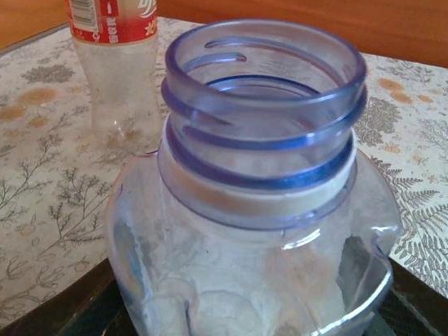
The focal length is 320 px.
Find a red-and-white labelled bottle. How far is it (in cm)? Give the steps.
Position in the image: (109, 42)
Opposite edges: (74, 44), (155, 37)
Size in the image = sqrt((155 - 74)**2 + (44 - 37)**2) = 81 px
Actual size ~ 5.7 cm
Depth = focal length * actual size / size in the image = 320 * 5.7 / 81 = 22.5 cm
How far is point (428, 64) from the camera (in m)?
0.631
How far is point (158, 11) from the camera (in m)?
0.715
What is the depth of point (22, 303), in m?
0.190
